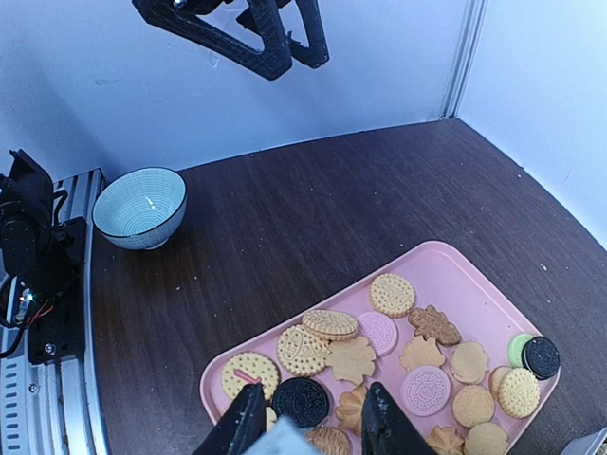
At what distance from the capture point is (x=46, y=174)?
0.789ft

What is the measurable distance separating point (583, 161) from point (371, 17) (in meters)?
0.443

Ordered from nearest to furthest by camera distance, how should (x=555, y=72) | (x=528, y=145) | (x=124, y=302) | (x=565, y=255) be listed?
(x=124, y=302), (x=565, y=255), (x=555, y=72), (x=528, y=145)

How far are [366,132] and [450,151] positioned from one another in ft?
0.509

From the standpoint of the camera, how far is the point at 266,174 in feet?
1.451

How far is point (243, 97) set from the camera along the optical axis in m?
0.470

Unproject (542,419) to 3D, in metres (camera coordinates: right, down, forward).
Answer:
(0.229, 0.190, 0.215)

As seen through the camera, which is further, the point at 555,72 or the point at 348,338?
the point at 555,72

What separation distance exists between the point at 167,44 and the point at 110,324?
36.0cm

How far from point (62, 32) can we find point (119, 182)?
229 mm

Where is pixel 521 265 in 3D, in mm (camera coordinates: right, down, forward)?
(273, 53, 349)

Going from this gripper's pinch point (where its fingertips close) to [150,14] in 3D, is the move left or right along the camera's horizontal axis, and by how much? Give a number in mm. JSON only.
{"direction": "left", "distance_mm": 79}

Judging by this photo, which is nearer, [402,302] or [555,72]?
[402,302]

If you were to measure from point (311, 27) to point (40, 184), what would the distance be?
0.272 m

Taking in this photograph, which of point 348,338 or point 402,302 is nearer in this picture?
point 348,338

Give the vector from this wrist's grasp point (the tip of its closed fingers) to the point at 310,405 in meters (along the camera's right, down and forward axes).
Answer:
(0.000, 0.087, 0.134)

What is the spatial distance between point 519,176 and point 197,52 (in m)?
0.566

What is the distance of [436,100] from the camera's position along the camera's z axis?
0.632 m

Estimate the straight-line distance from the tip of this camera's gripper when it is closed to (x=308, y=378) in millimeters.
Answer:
167

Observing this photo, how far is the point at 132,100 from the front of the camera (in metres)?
0.396

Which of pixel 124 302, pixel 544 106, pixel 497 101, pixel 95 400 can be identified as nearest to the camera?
pixel 95 400

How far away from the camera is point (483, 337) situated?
0.917 ft

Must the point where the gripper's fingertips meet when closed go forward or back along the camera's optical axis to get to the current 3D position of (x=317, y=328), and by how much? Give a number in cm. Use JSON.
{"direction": "forward", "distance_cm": 15.9}

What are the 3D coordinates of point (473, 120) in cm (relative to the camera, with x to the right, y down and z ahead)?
(36.6, -23.0, 62.4)

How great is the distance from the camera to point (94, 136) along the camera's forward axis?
0.402 m

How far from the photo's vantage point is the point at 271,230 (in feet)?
1.218

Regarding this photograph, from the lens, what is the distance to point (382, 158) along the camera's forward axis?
1.596 ft
